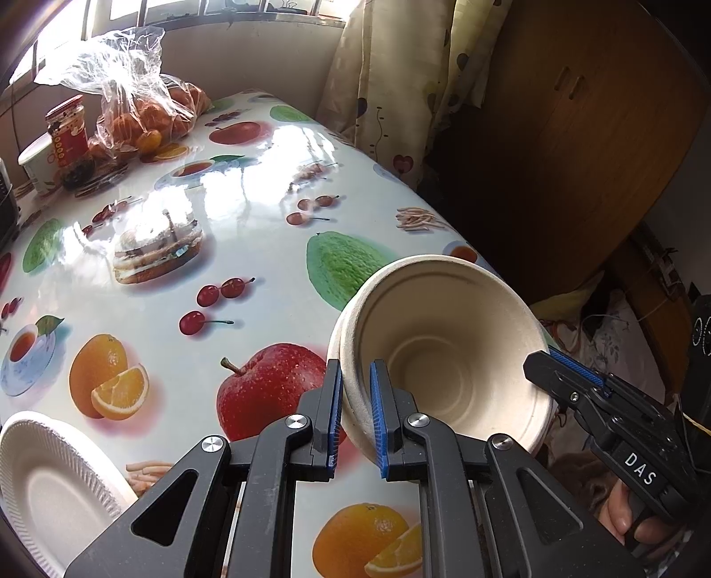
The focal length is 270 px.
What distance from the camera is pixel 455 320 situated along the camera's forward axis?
173 mm

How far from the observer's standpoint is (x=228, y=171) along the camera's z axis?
277 millimetres

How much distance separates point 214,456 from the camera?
6.0 cm

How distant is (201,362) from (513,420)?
0.200 meters

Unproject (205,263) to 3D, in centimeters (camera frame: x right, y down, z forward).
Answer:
(-12.2, -2.9, 20.1)

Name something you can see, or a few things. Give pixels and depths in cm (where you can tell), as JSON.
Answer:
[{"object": "curtain", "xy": [391, 76], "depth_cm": 38.6}, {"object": "white cup", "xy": [38, 165]}, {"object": "red-lidded jar", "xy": [67, 129]}, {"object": "white ribbed paper plate", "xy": [49, 485]}, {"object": "fruit-print table", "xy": [262, 262], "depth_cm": 21.6}]

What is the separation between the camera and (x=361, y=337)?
0.452 ft

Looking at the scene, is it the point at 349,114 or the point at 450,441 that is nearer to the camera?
the point at 450,441

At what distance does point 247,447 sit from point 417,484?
0.130 m

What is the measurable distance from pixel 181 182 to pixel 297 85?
50.7 centimetres

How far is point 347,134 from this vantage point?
636 mm

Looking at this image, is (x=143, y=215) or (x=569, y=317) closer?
(x=143, y=215)

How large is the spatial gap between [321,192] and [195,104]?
31.3cm

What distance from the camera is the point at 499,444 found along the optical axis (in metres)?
0.063

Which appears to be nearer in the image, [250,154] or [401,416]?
[401,416]

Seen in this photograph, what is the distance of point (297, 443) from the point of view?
0.073 m

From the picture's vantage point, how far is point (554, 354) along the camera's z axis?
13.5 cm

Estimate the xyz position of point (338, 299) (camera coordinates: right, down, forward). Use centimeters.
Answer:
(-1.2, 0.0, 21.4)
